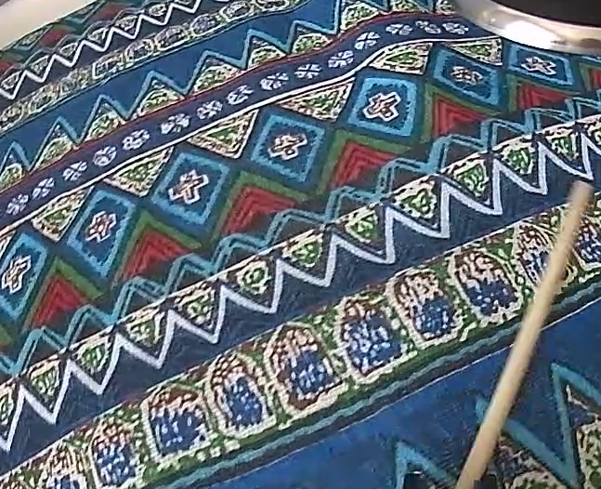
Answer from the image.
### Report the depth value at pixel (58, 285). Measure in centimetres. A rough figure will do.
19 cm

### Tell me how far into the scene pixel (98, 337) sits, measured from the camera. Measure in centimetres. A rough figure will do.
17 cm

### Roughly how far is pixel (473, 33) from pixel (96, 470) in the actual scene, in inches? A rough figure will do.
9 in

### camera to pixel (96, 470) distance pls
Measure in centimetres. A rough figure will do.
14 cm

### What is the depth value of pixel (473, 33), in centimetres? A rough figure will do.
24 cm

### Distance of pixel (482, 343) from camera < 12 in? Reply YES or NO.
YES

